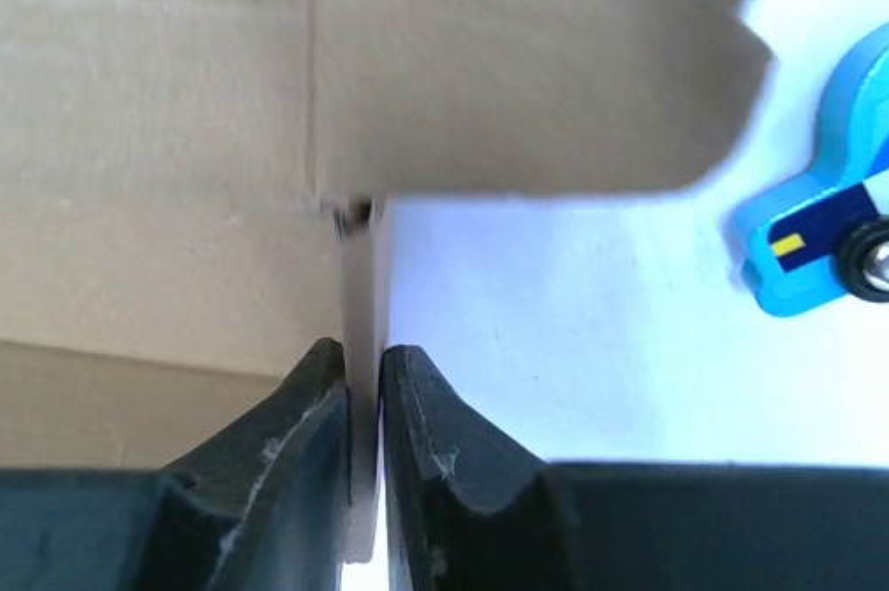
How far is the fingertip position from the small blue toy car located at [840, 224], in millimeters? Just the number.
95
